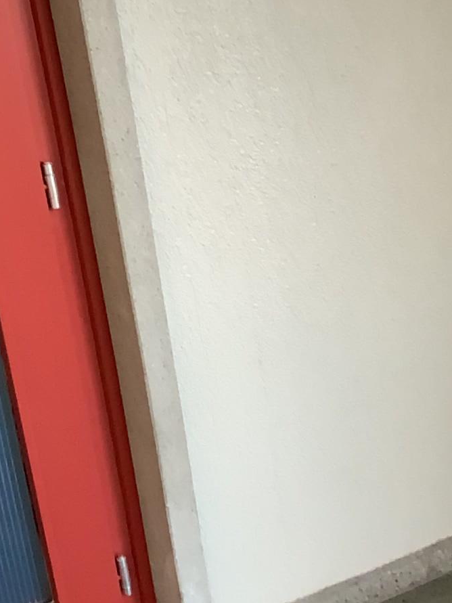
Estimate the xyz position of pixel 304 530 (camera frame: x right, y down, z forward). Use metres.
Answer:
(0.18, 0.51, 2.46)

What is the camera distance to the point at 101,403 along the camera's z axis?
2.26 m

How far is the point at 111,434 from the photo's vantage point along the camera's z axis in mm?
2294

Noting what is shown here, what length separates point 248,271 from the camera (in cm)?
222

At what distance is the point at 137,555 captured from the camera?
2387 mm

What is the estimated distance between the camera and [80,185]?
2.06 metres

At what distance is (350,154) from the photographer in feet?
7.34

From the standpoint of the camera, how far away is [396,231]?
7.65 ft

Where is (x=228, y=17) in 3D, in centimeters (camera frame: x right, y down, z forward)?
(0, -55, 204)

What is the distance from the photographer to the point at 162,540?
7.58 feet

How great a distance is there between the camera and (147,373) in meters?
2.17
